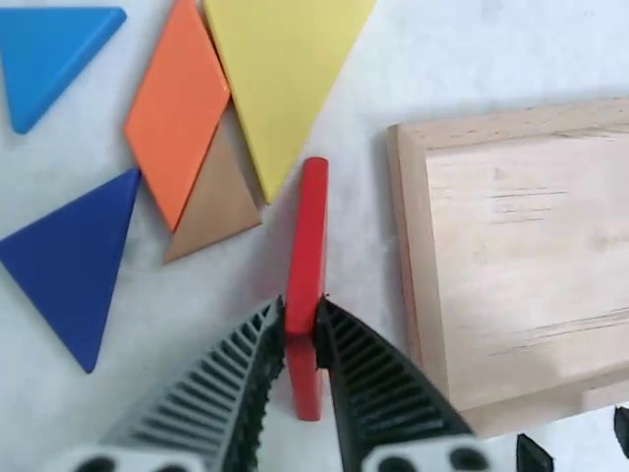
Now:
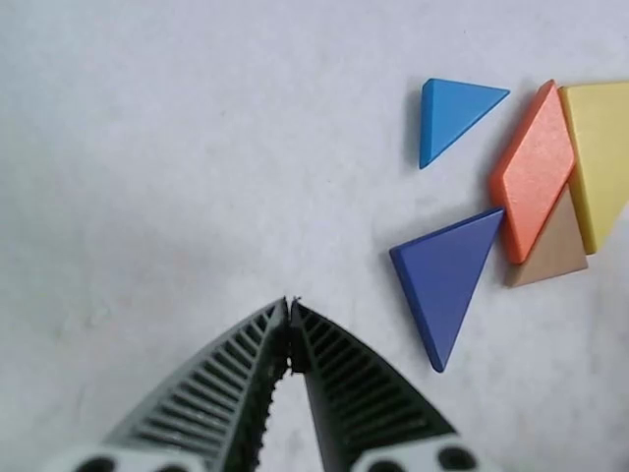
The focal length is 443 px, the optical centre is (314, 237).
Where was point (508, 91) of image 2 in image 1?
[120, 10]
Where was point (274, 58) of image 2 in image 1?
out of view
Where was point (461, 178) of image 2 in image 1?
[93, 133]
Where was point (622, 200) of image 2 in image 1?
[302, 131]
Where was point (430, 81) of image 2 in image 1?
out of view
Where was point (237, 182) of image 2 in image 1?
out of view
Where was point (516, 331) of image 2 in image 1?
[197, 304]
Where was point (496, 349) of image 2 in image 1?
[174, 328]
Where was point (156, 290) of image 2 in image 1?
out of view
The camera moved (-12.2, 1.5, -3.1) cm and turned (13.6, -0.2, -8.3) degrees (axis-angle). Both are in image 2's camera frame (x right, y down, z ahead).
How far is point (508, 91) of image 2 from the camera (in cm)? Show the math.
In image 1: (120, 10)
Lens distortion: small
Without the rotation = (120, 10) rotated by (-13.6, 0.2, 8.3) degrees = (164, 108)
Parallax in x = 164 - 508 = -344 px
Pixels from centre = 164 - 314 = -150 px
Depth = (focal length × move right - pixels from centre × move ahead) / parallax = (443 × (-12.2) - (-150) × (-3.1)) / (-344) = (-5404.6 - 465) / (-344) = -5869.6 / (-344) = 17.1 cm
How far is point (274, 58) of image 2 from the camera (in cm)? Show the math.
In image 1: out of view, so can't triangulate
Estimated depth ≈ 16.5 cm
